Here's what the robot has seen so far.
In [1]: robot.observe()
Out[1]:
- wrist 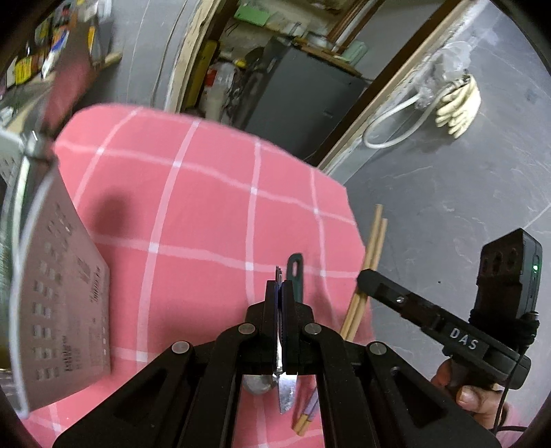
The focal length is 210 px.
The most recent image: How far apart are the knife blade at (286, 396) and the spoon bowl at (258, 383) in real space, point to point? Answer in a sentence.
They're about 38 millimetres apart.

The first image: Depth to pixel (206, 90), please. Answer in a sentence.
Its depth is about 1219 millimetres.

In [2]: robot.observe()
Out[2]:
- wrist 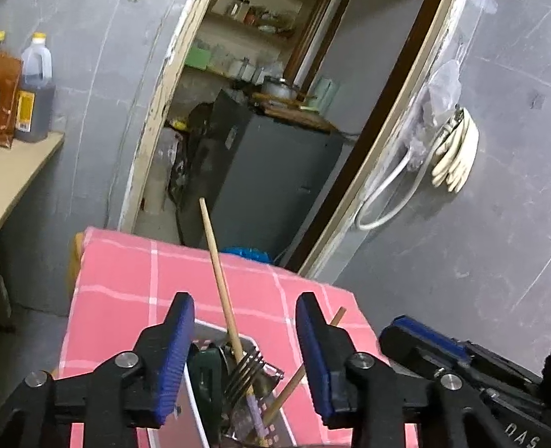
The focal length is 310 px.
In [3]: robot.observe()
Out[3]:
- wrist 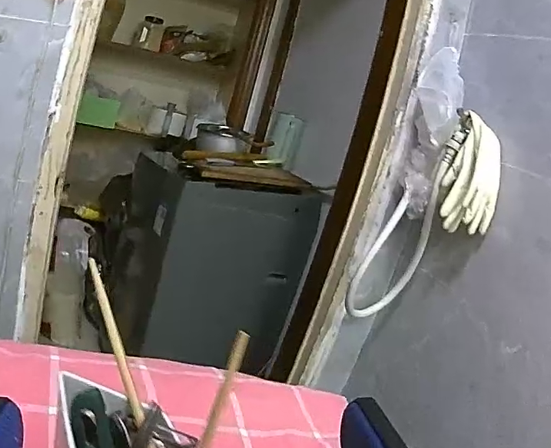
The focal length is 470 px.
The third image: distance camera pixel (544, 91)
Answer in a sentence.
The depth is 827 millimetres.

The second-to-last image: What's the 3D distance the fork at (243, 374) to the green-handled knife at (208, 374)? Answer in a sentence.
I get 35 millimetres.

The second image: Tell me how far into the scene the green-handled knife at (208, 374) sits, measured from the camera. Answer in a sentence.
It's about 171 millimetres away.

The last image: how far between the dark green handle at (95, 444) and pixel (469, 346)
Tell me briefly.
Best guess: 863 millimetres.

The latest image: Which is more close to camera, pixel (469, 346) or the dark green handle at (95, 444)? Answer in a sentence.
The dark green handle at (95, 444) is nearer.

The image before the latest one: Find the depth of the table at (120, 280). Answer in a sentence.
It's roughly 350 millimetres from the lens.

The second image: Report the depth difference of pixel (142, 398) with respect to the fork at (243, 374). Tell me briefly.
Just about -132 millimetres.

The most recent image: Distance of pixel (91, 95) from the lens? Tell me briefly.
About 1781 millimetres from the camera.

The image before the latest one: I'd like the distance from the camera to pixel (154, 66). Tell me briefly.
About 618 millimetres.

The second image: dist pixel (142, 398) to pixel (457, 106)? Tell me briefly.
Around 988 millimetres.

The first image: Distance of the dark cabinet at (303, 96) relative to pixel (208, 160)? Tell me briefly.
Just about 923 millimetres.

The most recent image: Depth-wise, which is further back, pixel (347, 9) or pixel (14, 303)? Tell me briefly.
Probably pixel (347, 9).

